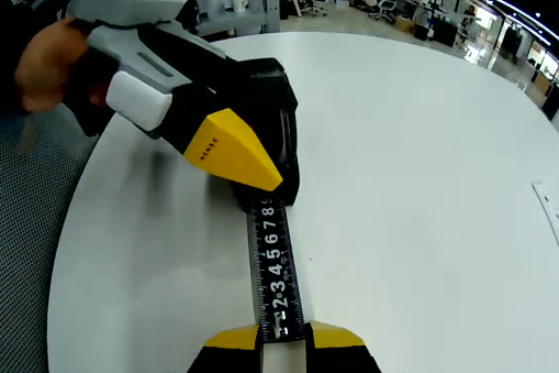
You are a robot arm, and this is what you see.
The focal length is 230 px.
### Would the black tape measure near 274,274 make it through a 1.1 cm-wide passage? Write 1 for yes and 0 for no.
0

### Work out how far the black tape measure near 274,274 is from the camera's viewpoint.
12.3 cm

